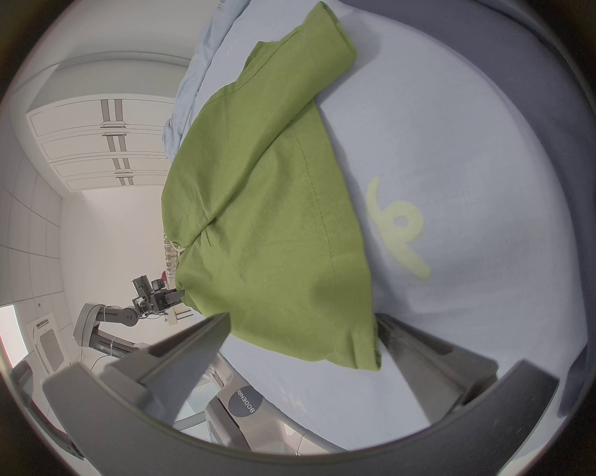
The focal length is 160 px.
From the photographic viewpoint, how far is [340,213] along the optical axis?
85 millimetres

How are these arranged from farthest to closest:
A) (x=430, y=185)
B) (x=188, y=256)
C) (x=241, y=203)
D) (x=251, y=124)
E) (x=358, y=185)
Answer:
(x=188, y=256)
(x=241, y=203)
(x=251, y=124)
(x=358, y=185)
(x=430, y=185)

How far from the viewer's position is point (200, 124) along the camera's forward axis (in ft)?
0.489

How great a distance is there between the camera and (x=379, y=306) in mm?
77

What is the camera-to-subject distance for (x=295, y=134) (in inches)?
3.90

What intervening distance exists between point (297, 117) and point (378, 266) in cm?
10.7

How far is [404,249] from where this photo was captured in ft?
0.207

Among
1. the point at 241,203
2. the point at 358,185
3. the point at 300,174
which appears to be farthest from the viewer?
the point at 241,203

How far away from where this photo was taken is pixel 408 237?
0.062 m

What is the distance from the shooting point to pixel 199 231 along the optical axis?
0.238m

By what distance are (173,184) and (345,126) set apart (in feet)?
0.781

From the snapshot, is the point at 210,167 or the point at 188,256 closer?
the point at 210,167

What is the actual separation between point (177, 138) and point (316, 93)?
927 mm

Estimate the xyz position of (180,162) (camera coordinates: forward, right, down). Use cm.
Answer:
(17.0, -15.2, -9.8)

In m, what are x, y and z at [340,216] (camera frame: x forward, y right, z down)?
(0.086, 0.024, -0.012)

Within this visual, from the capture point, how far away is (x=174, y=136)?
2.094 feet

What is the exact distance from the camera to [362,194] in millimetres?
75

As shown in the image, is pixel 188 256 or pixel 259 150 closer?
pixel 259 150

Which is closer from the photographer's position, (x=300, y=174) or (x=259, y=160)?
(x=300, y=174)

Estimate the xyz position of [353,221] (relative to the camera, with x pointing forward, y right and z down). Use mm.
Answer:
(82, 29, -8)

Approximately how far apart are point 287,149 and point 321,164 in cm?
3.3

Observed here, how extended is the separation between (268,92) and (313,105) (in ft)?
0.147
